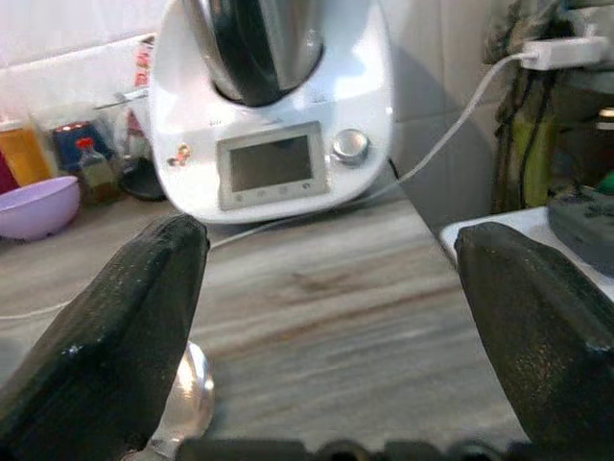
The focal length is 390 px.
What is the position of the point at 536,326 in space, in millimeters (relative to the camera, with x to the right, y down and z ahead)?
(42, 18, 70)

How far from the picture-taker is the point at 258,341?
0.885ft

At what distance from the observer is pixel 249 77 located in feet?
1.369

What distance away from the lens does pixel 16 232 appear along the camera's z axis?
565mm

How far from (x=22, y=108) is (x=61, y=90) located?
0.085m

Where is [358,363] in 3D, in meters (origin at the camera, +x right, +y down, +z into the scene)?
(0.031, 0.083, 0.232)

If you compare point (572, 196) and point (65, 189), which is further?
point (65, 189)

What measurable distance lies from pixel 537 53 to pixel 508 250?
0.440m

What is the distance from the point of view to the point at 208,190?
1.433 feet

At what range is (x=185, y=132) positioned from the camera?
0.465m

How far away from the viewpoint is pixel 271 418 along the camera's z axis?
210mm

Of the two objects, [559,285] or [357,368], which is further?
[357,368]

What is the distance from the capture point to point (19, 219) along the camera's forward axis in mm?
550

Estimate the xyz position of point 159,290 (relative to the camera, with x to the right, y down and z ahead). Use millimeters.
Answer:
(-27, 12, 71)

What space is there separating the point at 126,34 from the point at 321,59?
0.403 m

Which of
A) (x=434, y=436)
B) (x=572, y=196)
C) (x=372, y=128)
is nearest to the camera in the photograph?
(x=434, y=436)

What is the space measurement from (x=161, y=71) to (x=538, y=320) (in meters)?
0.529

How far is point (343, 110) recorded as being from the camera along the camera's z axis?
1.404ft

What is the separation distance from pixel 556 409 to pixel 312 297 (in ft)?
0.792

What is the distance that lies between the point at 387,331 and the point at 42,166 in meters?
0.683

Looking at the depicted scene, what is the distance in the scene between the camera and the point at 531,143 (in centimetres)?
57.7

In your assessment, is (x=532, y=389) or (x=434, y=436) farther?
(x=434, y=436)

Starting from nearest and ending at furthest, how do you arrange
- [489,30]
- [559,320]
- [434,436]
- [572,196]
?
1. [559,320]
2. [434,436]
3. [572,196]
4. [489,30]
